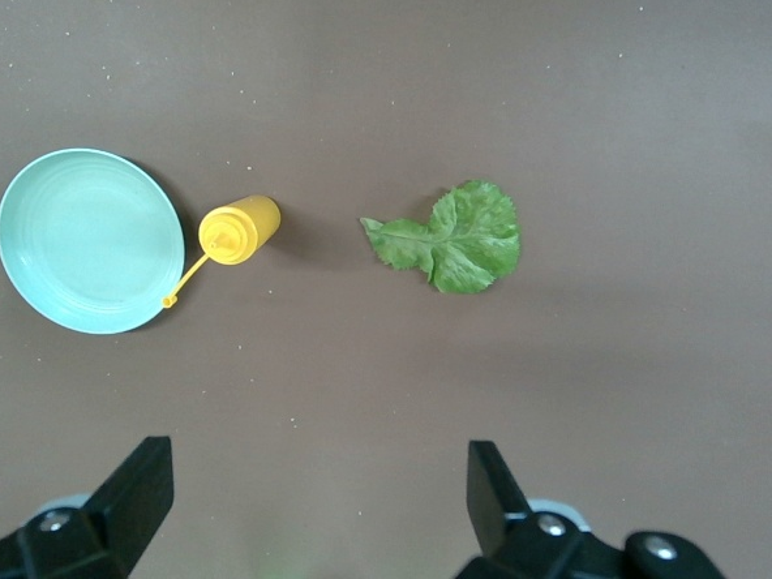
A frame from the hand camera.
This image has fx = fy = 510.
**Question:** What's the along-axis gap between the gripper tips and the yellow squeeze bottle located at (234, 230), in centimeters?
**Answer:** 24.0

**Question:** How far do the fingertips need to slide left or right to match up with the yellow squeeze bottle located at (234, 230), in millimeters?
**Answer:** left by 84

